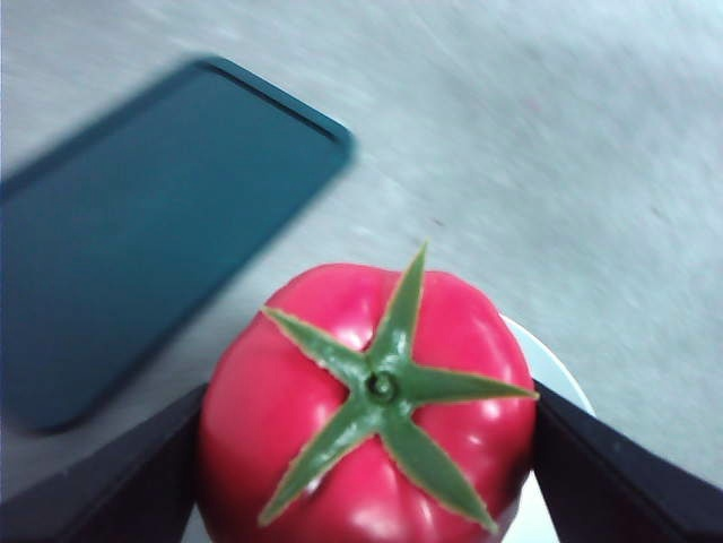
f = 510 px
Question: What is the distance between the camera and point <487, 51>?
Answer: 18.5 inches

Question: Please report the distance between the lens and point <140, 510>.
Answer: 3.5 inches

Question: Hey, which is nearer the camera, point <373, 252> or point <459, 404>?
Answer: point <459, 404>

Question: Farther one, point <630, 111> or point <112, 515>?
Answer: point <630, 111>

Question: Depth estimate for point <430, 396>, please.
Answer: 4.1 inches

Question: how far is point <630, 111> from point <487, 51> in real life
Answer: 5.3 inches

